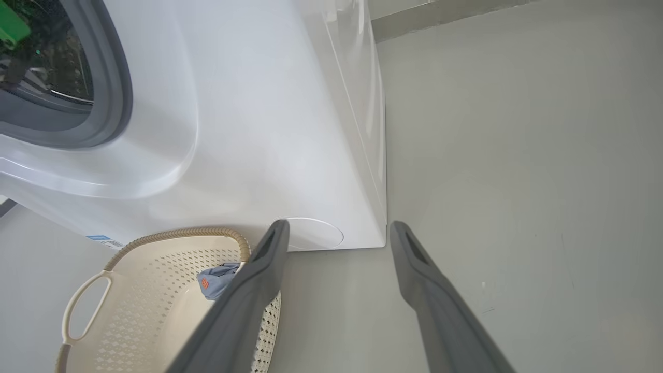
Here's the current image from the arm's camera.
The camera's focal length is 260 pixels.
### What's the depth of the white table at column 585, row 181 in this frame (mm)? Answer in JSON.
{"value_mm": null}

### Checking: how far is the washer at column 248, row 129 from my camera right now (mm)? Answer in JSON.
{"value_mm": 213}

